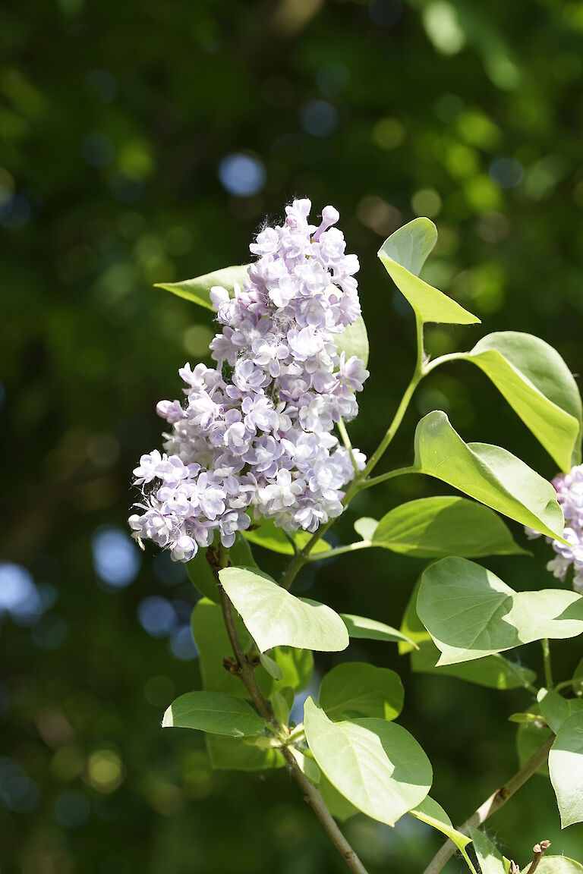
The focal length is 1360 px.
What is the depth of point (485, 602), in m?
0.570
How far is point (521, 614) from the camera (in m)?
0.560
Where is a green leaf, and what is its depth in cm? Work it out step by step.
Position in the image: (486, 475)
Edges: (415, 431), (562, 522)
Size in pixels = √((562 - 415)² + (522 - 431)²) = 173 px
Physical size ≈ 7.0 cm
Depth = focal length · physical size / size in pixels = 1360 · 7.0 / 173 = 55.0 cm
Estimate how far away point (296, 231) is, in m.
0.586
